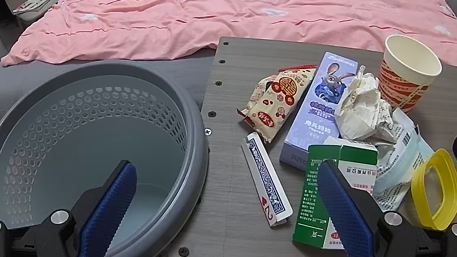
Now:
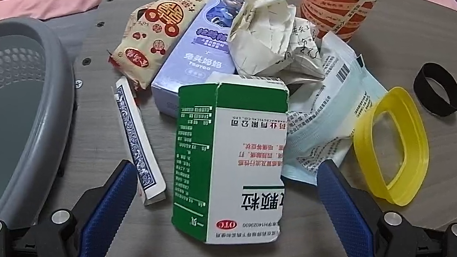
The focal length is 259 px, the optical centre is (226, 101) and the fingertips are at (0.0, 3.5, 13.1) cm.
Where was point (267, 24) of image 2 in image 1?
[364, 105]
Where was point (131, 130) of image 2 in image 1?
[264, 172]
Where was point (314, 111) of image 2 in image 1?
[389, 165]
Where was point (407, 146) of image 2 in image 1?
[445, 191]
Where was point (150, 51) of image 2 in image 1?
[275, 115]
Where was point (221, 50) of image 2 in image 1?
[329, 120]
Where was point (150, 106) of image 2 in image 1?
[272, 156]
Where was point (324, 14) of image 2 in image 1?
[394, 94]
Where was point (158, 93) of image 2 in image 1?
[288, 148]
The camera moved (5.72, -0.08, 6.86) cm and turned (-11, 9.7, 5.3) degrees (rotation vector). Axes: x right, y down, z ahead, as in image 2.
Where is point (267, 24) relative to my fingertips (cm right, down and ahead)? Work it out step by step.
Match in image 1: (364, 105)
Lens distortion: too large to triangulate
Depth ≈ 14.2 cm
Right of the camera ≈ 2.4 cm
Down from the camera ≈ -4.4 cm
Offset = (right, down, depth) - fingertips = (2.4, -4.4, 14.2) - (0.0, 3.5, 13.1) = (2.4, -7.9, 1.1) cm
If I closed now, would that point be between the fingertips? no
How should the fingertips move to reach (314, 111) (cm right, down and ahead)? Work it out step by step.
Match in image 1: (389, 165)
Lens distortion: too large to triangulate
Depth ≈ 14.2 cm
Right of the camera ≈ 5.0 cm
Down from the camera ≈ 0.5 cm
Offset = (right, down, depth) - fingertips = (5.0, 0.5, 14.2) - (0.0, 3.5, 13.1) = (5.0, -3.0, 1.1) cm
If I closed now, would that point be between the fingertips? no
